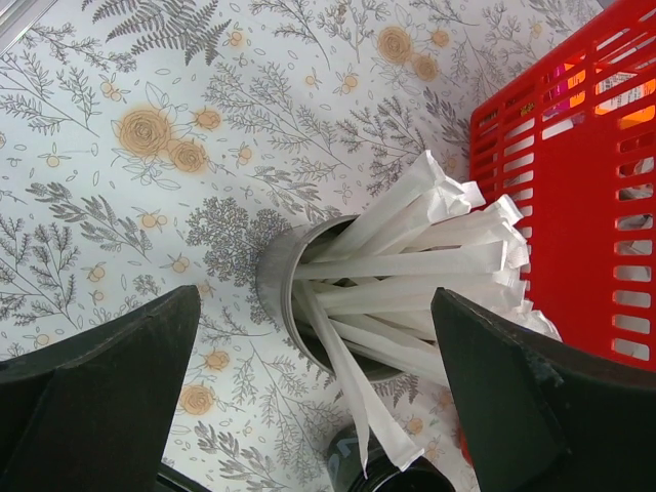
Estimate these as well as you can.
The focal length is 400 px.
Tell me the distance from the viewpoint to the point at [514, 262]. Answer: roughly 18.9 centimeters
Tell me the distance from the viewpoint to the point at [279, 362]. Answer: roughly 38.5 centimeters
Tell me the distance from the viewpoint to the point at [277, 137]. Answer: roughly 38.4 centimeters
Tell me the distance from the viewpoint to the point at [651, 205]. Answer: roughly 22.6 centimeters
